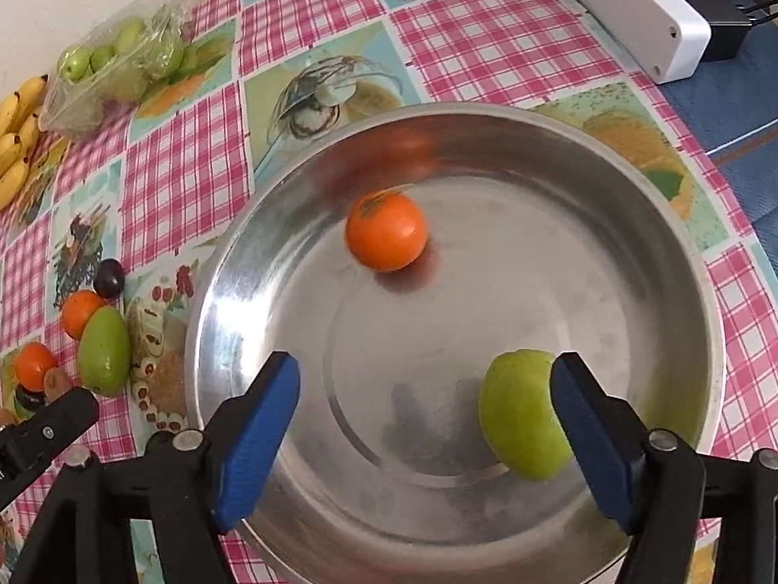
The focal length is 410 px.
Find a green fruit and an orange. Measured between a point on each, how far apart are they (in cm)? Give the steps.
Green fruit: pixel (518, 421), depth ≈ 13.3 cm
Orange: pixel (384, 224), depth ≈ 16.9 cm
Difference in the image plane ≈ 8.6 cm
Depth difference = 16.9 - 13.3 = 3.6 cm
Total distance = √(difference in the image plane² + depth difference²) = √(8.6² + 3.6²) = 9.3 cm
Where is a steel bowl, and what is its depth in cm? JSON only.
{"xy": [388, 508], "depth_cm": 15.4}
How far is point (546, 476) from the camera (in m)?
0.13
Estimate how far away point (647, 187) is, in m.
0.15
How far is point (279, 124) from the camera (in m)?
0.24
